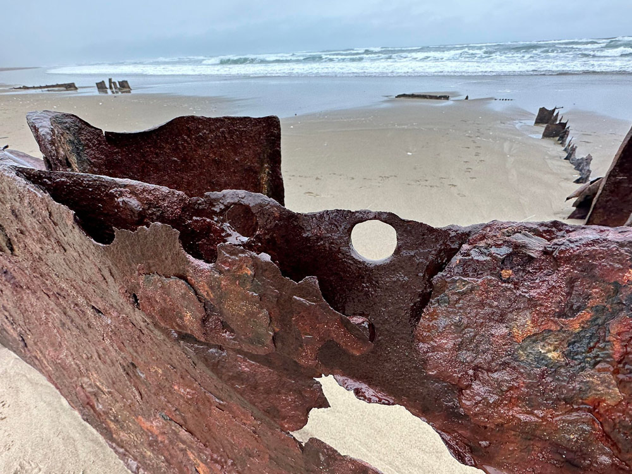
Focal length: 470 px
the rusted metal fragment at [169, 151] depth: 1.36 meters
